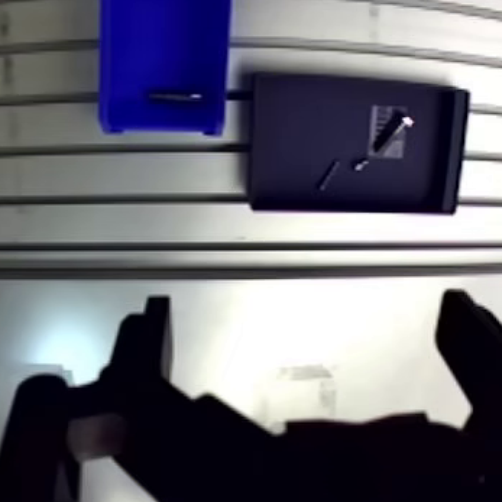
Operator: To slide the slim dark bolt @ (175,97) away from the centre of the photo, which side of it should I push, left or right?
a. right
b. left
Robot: a. right
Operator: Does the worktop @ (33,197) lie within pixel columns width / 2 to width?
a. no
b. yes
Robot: a. no
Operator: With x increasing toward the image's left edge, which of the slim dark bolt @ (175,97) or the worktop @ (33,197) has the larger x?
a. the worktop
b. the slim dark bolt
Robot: a. the worktop
